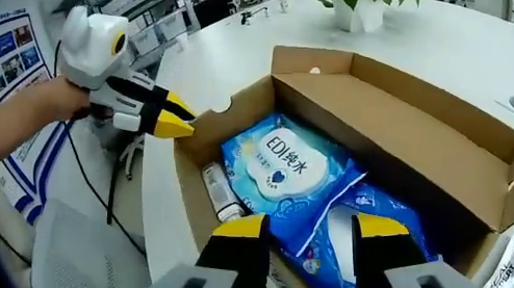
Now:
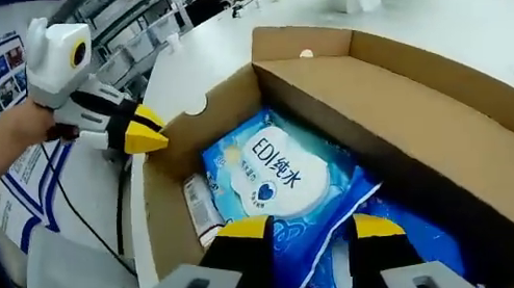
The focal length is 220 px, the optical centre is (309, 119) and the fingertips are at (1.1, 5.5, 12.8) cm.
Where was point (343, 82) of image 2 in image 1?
[344, 98]
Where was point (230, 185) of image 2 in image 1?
[246, 172]
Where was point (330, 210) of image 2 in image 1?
[328, 190]
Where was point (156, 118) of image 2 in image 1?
[188, 107]
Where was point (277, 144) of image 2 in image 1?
[288, 141]
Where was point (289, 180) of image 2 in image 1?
[298, 168]
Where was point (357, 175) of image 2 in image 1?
[349, 165]
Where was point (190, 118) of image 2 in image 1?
[216, 115]
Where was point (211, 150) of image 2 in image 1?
[229, 143]
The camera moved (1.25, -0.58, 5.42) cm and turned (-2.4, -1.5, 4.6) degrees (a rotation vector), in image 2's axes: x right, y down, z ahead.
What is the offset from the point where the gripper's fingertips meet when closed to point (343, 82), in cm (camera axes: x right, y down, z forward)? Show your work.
Same point in image 1: (344, 98)
Lens distortion: small
Without the rotation = (344, 98) rotated by (2.4, 1.5, -4.6) degrees = (348, 86)
Disparity in x = 348 − 343 = 5 px, too small to triangulate
Depth by eye ≈ 18.7 cm
Right of the camera = (x − centre x) × depth ÷ focal length = (343 − 309) × 18.7 ÷ 220 = 2.9 cm
Down from the camera = (y − centre y) × depth ÷ focal length = (82 − 119) × 18.7 ÷ 220 = -3.1 cm
Offset = (right, down, depth) − fingertips = (2.9, -3.1, 18.7) − (1.1, 5.5, 12.8) = (1.8, -8.6, 5.9) cm
Would closing now pinch that exact spot? no
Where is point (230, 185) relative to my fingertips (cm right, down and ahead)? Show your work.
Same point in image 1: (246, 172)
Lens distortion: too large to triangulate
Depth by eye ≈ 19.5 cm
Right of the camera ≈ -7.6 cm
Down from the camera ≈ 6.3 cm
Offset = (right, down, depth) − fingertips = (-7.6, 6.3, 19.5) − (1.1, 5.5, 12.8) = (-8.7, 0.8, 6.7) cm
Would closing now pinch that exact spot? no
